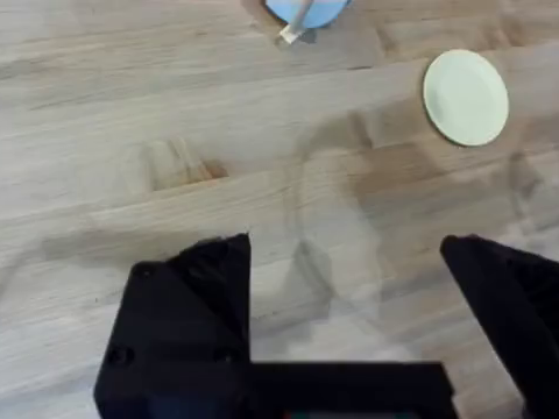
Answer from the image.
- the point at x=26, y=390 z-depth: 33.0 centimetres
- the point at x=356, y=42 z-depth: 47.5 centimetres
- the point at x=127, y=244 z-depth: 37.1 centimetres
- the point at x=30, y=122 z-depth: 35.8 centimetres
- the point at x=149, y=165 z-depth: 38.6 centimetres
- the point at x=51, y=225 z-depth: 35.2 centimetres
